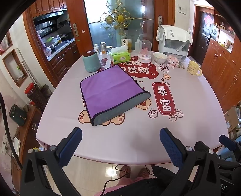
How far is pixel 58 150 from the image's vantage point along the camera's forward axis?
62 mm

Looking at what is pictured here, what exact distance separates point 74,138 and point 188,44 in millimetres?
894

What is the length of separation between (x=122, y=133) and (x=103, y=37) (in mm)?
863

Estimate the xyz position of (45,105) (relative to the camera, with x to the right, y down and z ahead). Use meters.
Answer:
(-1.272, 0.053, 1.218)

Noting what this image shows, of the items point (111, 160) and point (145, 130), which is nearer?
point (111, 160)

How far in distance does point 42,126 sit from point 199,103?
2.924 feet

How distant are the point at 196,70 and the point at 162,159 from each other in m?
0.64

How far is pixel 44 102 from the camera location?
1.20m

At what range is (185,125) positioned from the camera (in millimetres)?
327

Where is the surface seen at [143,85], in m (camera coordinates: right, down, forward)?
(0.129, -0.091, 0.485)

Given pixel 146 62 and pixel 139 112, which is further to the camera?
pixel 146 62

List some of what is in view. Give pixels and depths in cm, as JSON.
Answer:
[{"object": "pink table", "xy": [135, 135], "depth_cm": 33.2}, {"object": "purple towel", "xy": [112, 89], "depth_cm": 47.8}, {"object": "teal jar", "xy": [91, 60], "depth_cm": 53.0}, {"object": "tissue box", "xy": [119, 56], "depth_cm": 60.0}]

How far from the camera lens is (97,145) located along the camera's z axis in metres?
0.32

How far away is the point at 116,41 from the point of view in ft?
2.51

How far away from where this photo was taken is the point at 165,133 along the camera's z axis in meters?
0.10

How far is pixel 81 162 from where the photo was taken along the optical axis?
88.5 cm

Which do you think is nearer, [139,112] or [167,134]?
[167,134]

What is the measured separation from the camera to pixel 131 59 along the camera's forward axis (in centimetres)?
66.5
